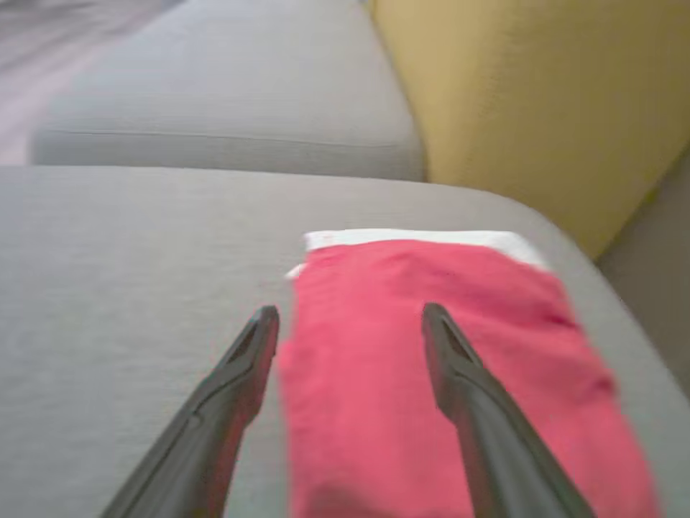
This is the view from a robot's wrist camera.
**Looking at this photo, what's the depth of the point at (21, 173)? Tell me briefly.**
The camera is separated from the point at (21, 173) by 30 centimetres.

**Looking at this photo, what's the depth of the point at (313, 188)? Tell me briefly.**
The camera is separated from the point at (313, 188) by 34 centimetres.

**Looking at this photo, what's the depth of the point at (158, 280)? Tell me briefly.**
The camera is separated from the point at (158, 280) by 22 centimetres.

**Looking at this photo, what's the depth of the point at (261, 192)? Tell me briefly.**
The camera is separated from the point at (261, 192) by 32 centimetres.

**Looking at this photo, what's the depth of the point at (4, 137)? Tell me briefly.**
The camera is separated from the point at (4, 137) by 108 centimetres.

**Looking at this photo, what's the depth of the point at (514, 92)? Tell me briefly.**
The camera is separated from the point at (514, 92) by 41 centimetres.

